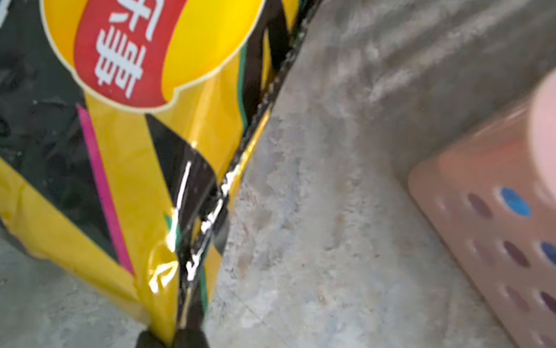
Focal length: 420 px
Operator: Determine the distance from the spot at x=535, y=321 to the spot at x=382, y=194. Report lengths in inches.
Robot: About 2.1 inches.
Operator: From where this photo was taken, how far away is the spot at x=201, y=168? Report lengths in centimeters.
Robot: The depth is 9.6 centimeters.
